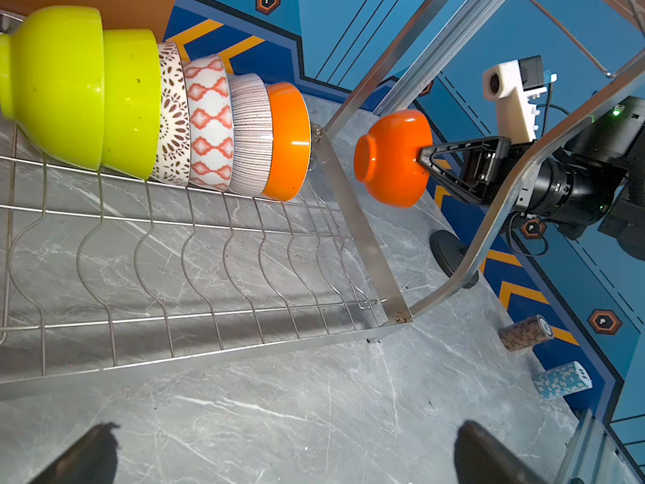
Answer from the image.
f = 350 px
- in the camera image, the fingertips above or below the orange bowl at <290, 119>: Below.
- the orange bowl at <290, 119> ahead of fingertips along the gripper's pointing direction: 28 centimeters.
